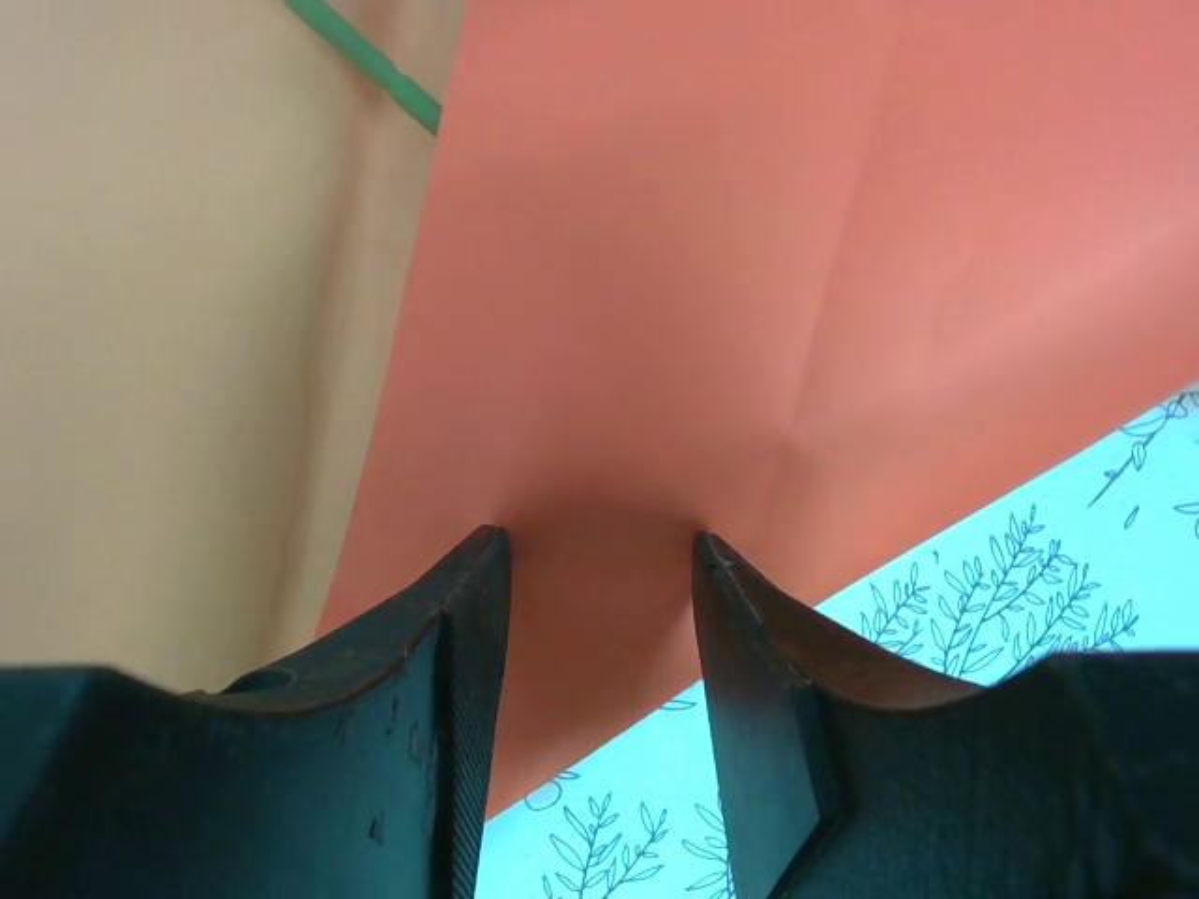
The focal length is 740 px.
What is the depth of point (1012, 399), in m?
0.16
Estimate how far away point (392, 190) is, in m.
0.14
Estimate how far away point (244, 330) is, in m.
0.15
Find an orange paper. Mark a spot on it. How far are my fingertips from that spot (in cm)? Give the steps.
Where the fingertips would meet: pixel (598, 543), depth ~ 14.9 cm
Orange paper: pixel (793, 276), depth ~ 14.8 cm
Forward = object depth - fingertip depth = 14.8 - 14.9 = -0.1 cm
Right of the fingertips ~ 3.9 cm
Down from the fingertips ~ -5.4 cm
Distance = sqrt(forward**2 + right**2 + down**2) = sqrt((-0.1)**2 + 3.9**2 + (-5.4)**2) = 6.7 cm
